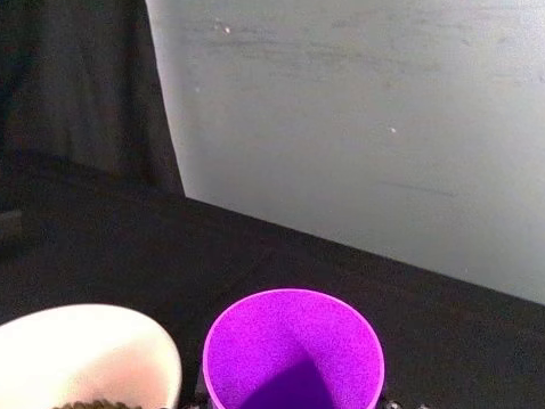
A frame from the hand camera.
For this image, determine the depth of point (380, 264). Roughly is fine.
Answer: 0.44m
what is distance of point (5, 375) to the camera
Roughly is fine.
Answer: 0.25m
How far into the scene is point (527, 247), counting from the camera? Roughly is fine.
Answer: 0.66m
Tell me how far into the scene point (275, 112) sits, measured from the camera. Roughly is fine.
Answer: 0.82m
If I'm looking through this camera, how far away is point (437, 213)? Roughly is fine.
Answer: 0.72m
